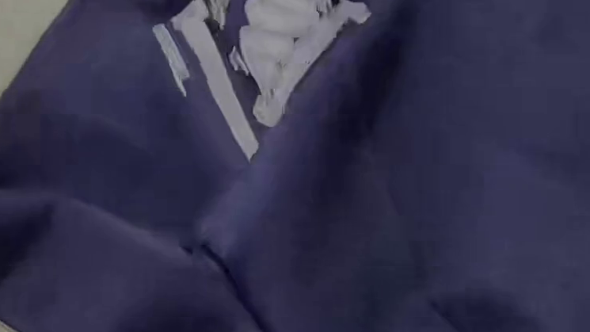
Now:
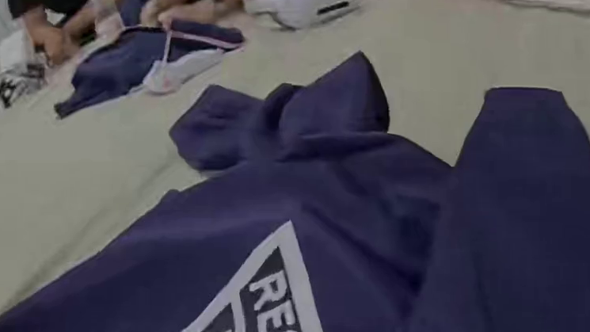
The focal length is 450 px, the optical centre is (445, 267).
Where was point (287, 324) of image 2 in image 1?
moved
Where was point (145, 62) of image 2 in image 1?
out of view
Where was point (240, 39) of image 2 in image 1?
out of view
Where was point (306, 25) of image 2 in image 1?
out of view
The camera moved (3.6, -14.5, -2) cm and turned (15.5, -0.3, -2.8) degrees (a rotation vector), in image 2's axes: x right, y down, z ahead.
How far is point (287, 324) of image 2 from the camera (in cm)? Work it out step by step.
In image 1: it moved, so can't triangulate
Depth ≈ 28.9 cm
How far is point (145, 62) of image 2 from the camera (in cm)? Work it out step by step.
In image 1: out of view, so can't triangulate
Depth ≈ 63.0 cm
